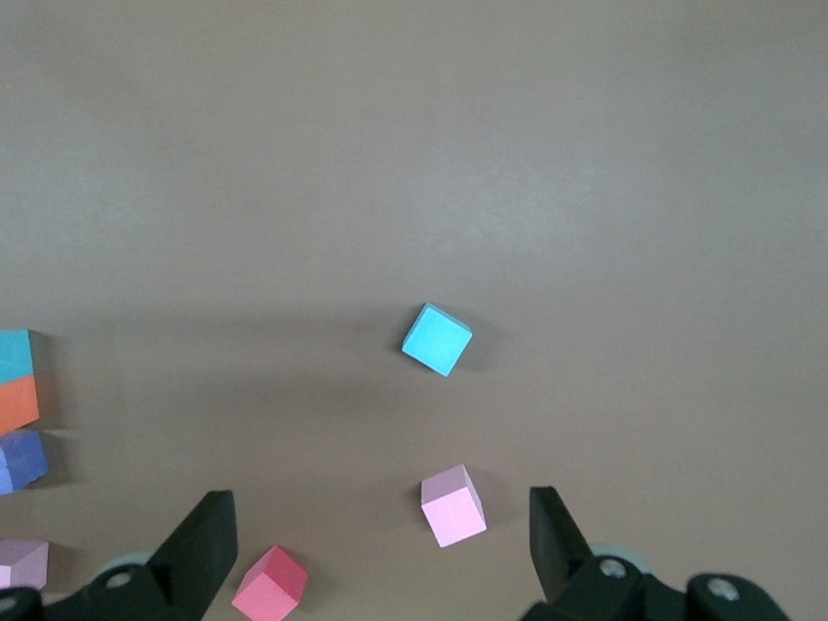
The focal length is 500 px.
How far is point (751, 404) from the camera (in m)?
0.633
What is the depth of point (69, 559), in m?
0.664
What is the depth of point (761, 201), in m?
0.603
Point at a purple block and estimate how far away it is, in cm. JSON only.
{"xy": [23, 559], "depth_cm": 62.0}
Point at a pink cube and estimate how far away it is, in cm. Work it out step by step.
Position in the image: (449, 498)
Opposite edges: (438, 475), (465, 537)
Apparent size = √((465 - 438)² + (537 - 475)²) = 68 px
Physical size ≈ 7.9 cm
Depth = focal length · physical size / apparent size = 500 · 7.9 / 68 = 58.1 cm
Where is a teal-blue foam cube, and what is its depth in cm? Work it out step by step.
Position in the image: (435, 342)
Opposite edges: (412, 325), (460, 353)
Apparent size = √((460 - 412)² + (353 - 325)²) = 56 px
Physical size ≈ 6.3 cm
Depth = focal length · physical size / apparent size = 500 · 6.3 / 56 = 56.2 cm
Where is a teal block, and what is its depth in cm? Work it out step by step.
Position in the image: (16, 346)
Opposite edges: (16, 330), (16, 378)
Apparent size = 378 - 330 = 48 px
Physical size ≈ 5.9 cm
Depth = focal length · physical size / apparent size = 500 · 5.9 / 48 = 61.5 cm
